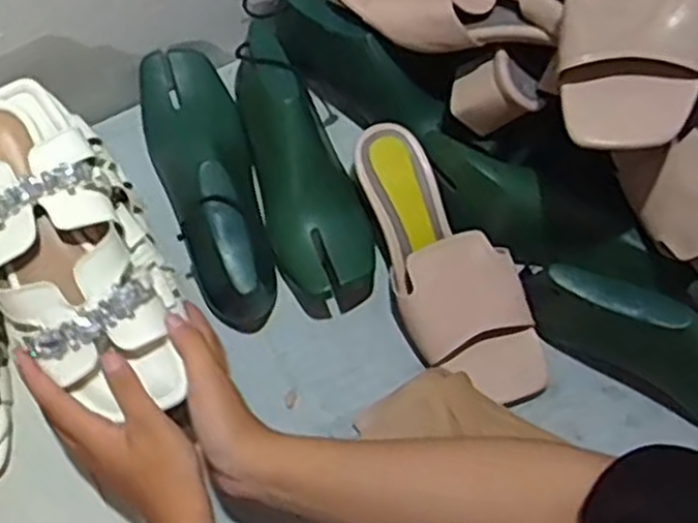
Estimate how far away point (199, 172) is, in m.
0.60
